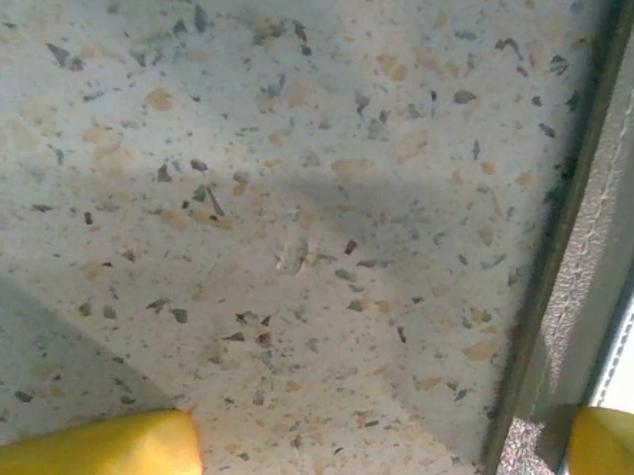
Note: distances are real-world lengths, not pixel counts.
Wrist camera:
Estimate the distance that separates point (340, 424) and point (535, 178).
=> About 2.0 inches
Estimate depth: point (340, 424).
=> About 3.7 inches
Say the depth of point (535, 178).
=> About 3.1 inches
